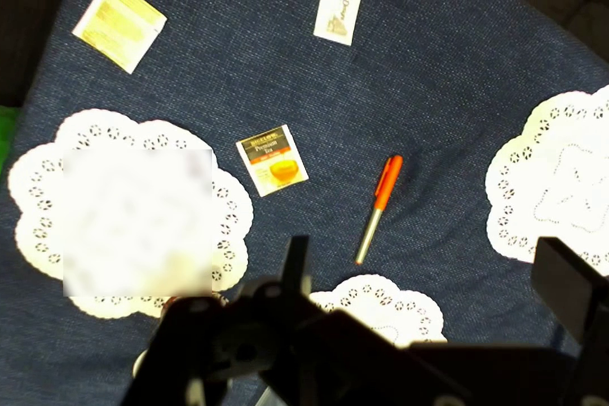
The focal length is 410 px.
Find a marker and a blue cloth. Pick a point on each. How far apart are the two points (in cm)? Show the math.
Marker: at (388, 178), depth ≈ 46.1 cm
Blue cloth: at (426, 93), depth ≈ 43.9 cm
Gap in the image plane ≈ 9.6 cm
Depth gap = 46.1 − 43.9 = 2.2 cm
Distance = √(gap in the image plane² + depth gap²) = √(9.6² + 2.2²) = 9.8 cm
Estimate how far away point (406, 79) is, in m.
0.430
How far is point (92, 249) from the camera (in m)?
0.453
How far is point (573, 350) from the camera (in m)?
0.604
